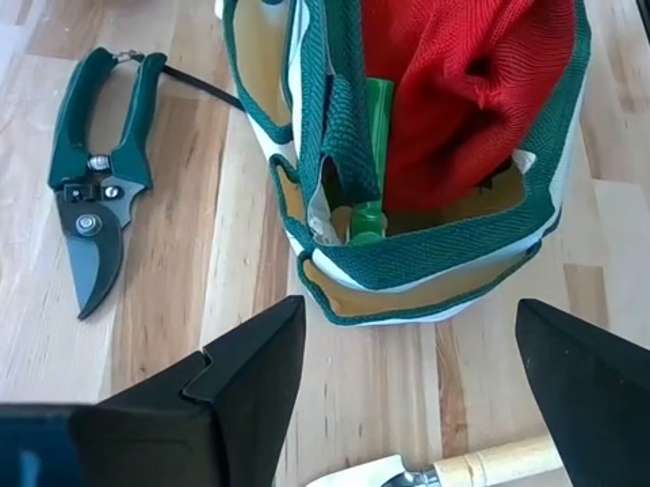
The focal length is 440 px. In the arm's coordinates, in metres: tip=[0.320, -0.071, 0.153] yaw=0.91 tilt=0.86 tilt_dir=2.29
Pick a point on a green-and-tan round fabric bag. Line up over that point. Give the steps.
Green-and-tan round fabric bag: pixel (396, 292)
Spot straight below the gripper: (332, 406)
Error right in the picture ≈ 0.006 m
Error up in the picture ≈ 0.022 m
Picture right, in the arm's axes = (cos(yaw), sin(yaw)) = (cos(0.91), sin(0.91)) = (0.614, 0.790)
Picture up, in the arm's axes = (-sin(yaw), cos(yaw)) = (-0.790, 0.614)
Move = error right · picture right + error up · picture up = 0.006 · (0.614, 0.790) + 0.022 · (-0.790, 0.614) = (-0.014, 0.018) m
Target = tip + move = (0.320, -0.071) + (-0.014, 0.018) = (0.306, -0.053) m
Length of the move = √((-0.014)² + 0.018²) = 0.023 m
Already lined up (within 0.02 m)? 0.023 ≥ 0.02, so no
